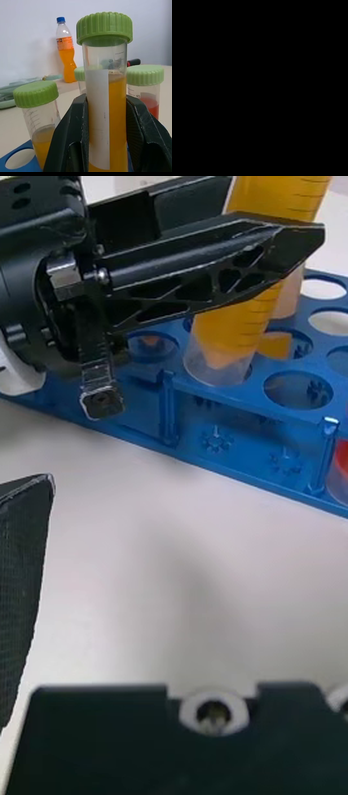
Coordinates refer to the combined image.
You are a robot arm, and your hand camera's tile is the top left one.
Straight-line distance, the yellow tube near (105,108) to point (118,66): 2.4 cm.
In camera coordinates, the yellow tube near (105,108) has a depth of 7.9 cm.
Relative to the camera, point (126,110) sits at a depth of 8.3 cm.
